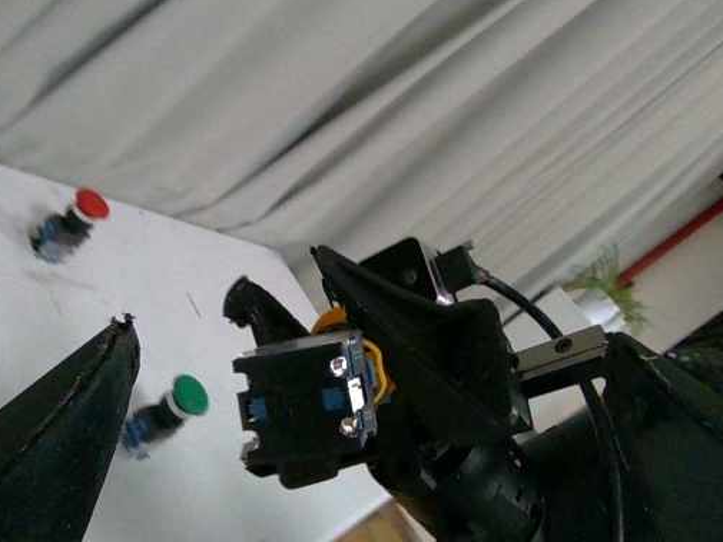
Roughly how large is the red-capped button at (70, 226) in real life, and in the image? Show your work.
Real size ≈ 8.2 cm
Edge pixels: (38, 255), (102, 198)
Size in pixels = √((102 - 38)² + (255 - 198)²) = 86 px
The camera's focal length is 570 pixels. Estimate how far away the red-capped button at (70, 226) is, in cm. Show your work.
Depth = focal length × real size / size in pixels = 570 × 8.2 / 86 = 54.3 cm
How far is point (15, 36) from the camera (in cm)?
47.3
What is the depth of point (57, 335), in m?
0.508
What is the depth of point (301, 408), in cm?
18.4
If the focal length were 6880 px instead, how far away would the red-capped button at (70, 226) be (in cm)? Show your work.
Depth = focal length × real size / size in pixels = 6880 × 8.2 / 86 = 656.0 cm
